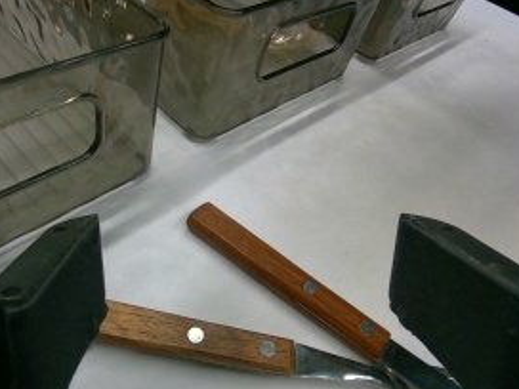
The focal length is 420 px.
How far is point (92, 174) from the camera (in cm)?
18.0
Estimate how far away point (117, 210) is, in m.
0.194
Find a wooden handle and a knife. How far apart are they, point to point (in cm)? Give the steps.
Wooden handle: at (210, 224), depth ~ 18.8 cm
Knife: at (300, 290), depth ~ 17.3 cm
Offset across the image ~ 4.6 cm
Depth offset = 18.8 - 17.3 = 1.5 cm
Distance = sqrt(offset across the image**2 + depth offset**2) = sqrt(4.6**2 + 1.5**2) = 4.8 cm
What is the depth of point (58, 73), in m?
0.131
